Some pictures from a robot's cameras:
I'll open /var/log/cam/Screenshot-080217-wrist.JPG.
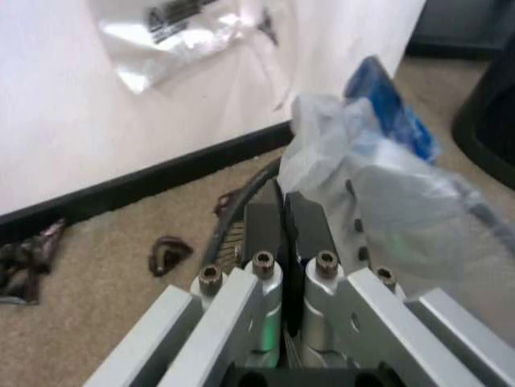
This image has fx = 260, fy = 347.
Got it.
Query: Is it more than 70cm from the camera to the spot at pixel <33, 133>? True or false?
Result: False.
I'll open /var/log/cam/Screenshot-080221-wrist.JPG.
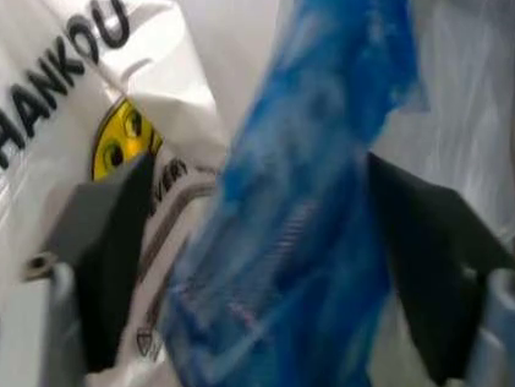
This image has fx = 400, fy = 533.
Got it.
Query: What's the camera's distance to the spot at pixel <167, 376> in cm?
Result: 41.2cm.
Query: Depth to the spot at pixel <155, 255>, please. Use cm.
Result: 41.8cm.
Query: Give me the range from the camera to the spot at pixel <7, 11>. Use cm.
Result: 31.6cm.
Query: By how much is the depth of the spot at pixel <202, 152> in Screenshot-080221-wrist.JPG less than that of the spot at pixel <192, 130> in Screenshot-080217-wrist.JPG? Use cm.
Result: 11.2cm.
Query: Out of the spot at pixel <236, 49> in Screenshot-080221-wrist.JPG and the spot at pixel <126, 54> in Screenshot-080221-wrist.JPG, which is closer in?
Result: The spot at pixel <126, 54> in Screenshot-080221-wrist.JPG.
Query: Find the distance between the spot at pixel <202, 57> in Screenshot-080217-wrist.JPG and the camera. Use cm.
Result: 37.7cm.
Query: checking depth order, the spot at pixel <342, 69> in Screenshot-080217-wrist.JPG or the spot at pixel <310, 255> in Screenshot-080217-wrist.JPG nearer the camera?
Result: The spot at pixel <310, 255> in Screenshot-080217-wrist.JPG.
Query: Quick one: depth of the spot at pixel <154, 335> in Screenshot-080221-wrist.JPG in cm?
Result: 41.1cm.
